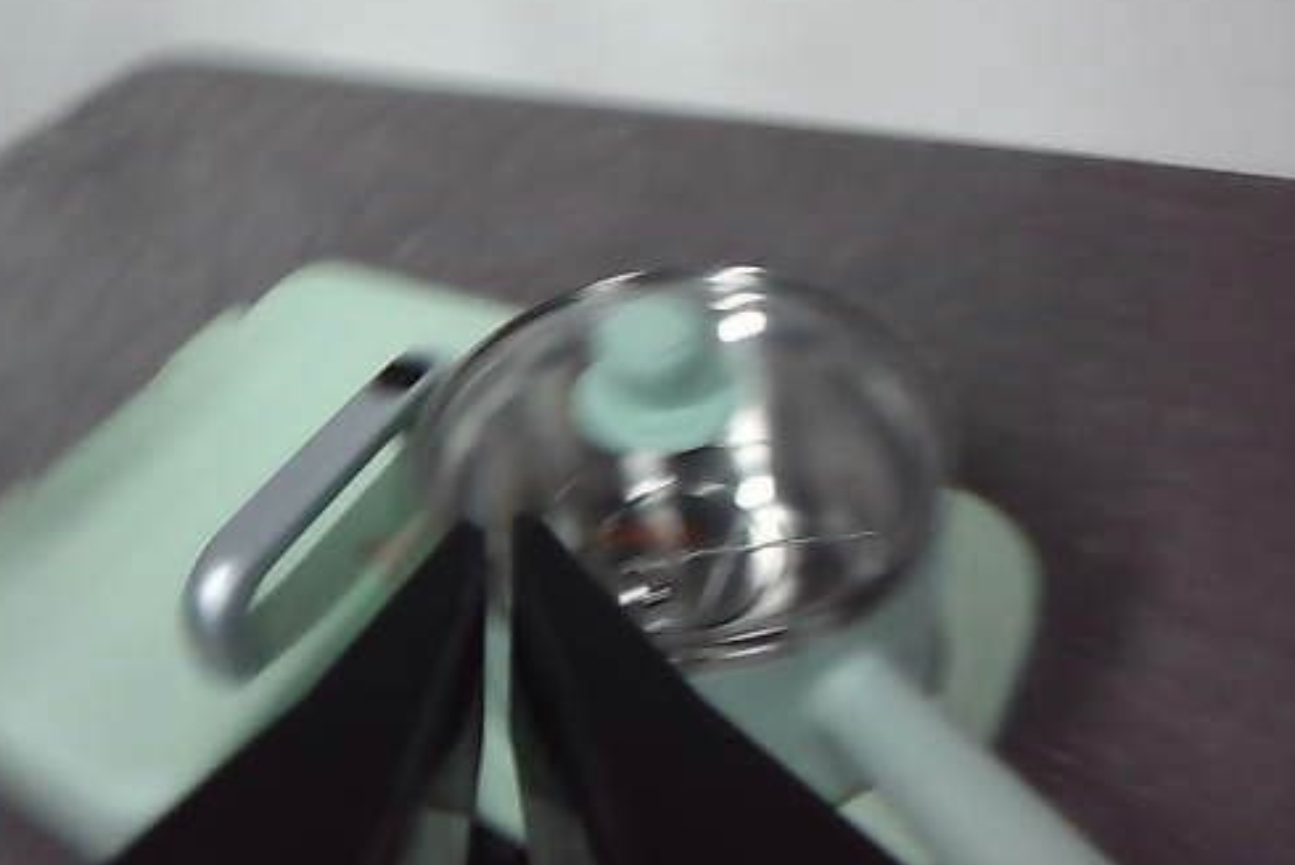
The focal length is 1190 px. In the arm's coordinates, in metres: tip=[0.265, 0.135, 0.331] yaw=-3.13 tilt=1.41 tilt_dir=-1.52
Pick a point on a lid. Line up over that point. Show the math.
Lid: pixel (783, 435)
Going straight down, the gripper lands: below the picture
Offset right in the picture ≈ 0.060 m
Offset up in the picture ≈ 0.234 m
Picture right, in the arm's axes = (cos(yaw), sin(yaw)) = (cos(-3.13), sin(-3.13)) = (-1.000, -0.012)
Picture up, in the arm's axes = (-sin(yaw), cos(yaw)) = (0.012, -1.000)
Move = offset right · picture right + offset up · picture up = 0.060 · (-1.000, -0.012) + 0.234 · (0.012, -1.000) = (-0.057, -0.235) m
New position = tip + move = (0.265, 0.135) + (-0.057, -0.235) = (0.208, -0.100) m
Length of the move = √((-0.057)² + (-0.235)²) = 0.242 m
Lined up before moving (within 0.02 m)? 0.242 ≥ 0.02, so no
